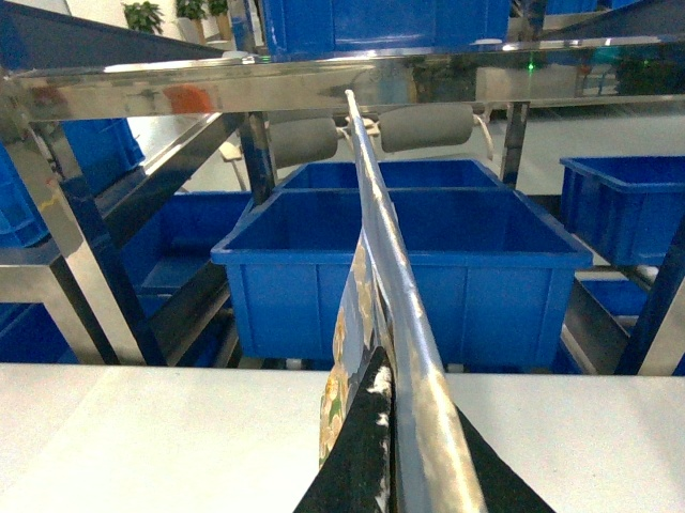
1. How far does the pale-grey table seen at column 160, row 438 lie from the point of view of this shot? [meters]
Approximately 0.47 m.
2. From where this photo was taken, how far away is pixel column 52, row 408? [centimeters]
Depth: 52 cm.
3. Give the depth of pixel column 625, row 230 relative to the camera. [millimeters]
Depth: 858 mm.
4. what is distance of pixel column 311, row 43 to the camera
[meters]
I'd estimate 0.60 m.
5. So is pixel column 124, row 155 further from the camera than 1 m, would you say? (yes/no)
no
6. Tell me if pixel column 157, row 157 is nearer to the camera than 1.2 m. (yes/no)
yes
